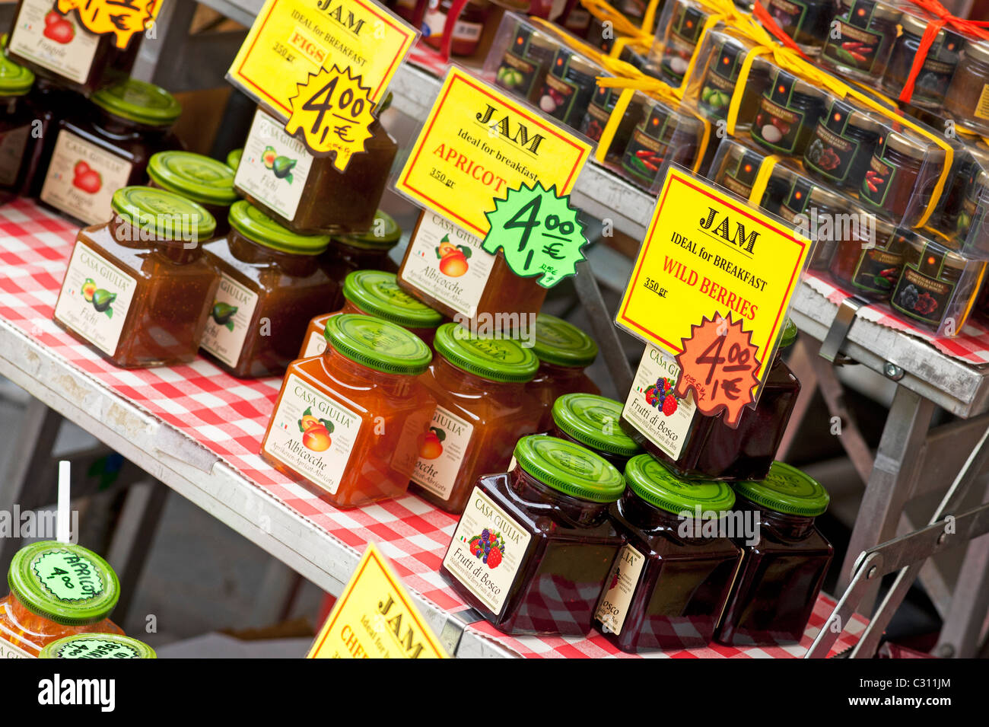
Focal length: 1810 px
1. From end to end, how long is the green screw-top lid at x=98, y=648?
58 millimetres
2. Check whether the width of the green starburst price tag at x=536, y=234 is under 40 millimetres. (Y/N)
N
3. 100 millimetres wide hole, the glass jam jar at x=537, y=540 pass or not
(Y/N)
Y
